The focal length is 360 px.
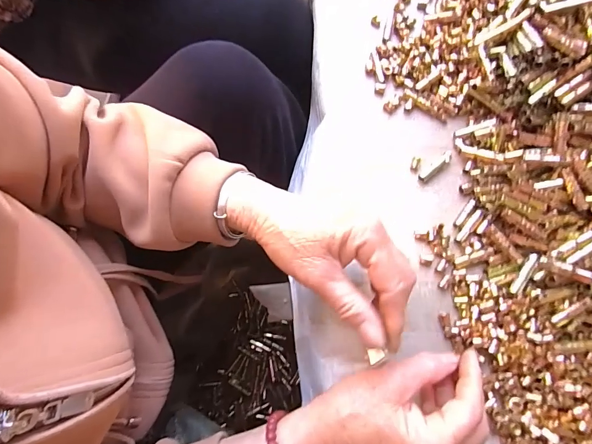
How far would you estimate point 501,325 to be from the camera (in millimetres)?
305

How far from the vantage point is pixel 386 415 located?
242 mm

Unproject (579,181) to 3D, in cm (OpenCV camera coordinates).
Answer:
(25.2, -3.6, 32.2)

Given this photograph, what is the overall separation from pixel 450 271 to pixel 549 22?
0.825 feet

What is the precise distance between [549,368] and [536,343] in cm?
1.9

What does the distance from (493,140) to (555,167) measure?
5.8 centimetres

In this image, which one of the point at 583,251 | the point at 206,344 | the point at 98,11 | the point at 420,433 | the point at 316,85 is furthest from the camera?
the point at 206,344

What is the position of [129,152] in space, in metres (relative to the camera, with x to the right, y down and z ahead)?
(-0.135, -0.057, 0.294)

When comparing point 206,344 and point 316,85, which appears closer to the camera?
point 316,85

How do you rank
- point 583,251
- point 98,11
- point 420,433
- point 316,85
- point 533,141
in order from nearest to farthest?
point 420,433, point 583,251, point 533,141, point 316,85, point 98,11

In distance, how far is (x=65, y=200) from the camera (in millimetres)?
288

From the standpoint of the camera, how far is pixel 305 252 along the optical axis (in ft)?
0.791

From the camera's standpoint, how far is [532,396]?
0.935 ft

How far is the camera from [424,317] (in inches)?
12.65

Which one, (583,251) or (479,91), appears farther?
(479,91)

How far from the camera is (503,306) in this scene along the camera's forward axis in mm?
307

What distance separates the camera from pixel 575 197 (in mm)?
324

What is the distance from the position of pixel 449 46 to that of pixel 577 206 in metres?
0.201

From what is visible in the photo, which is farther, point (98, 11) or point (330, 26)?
point (98, 11)

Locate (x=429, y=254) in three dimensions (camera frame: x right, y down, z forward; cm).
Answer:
(12.1, 3.0, 32.8)

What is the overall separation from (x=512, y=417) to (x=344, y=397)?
14.1cm

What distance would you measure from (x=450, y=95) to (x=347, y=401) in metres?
0.306

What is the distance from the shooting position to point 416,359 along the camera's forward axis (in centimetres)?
26.4
